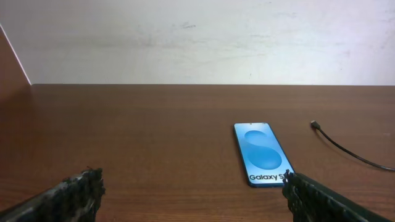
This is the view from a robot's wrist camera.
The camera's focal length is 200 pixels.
* **closer to viewer the pale wall at (198, 37) vs the spot at pixel (358, 127):** The spot at pixel (358, 127)
* **distance from the spot at pixel (348, 145) to the pale wall at (198, 37):** 0.433 m
* **distance from camera to the spot at pixel (319, 42):** 0.552 m
* **Distance (the spot at pixel (168, 143), the spot at pixel (319, 42)):** 0.501 m
* **depth to the spot at pixel (168, 143):** 0.382 m
* **the spot at pixel (78, 23) depth estimate:** 0.551 m
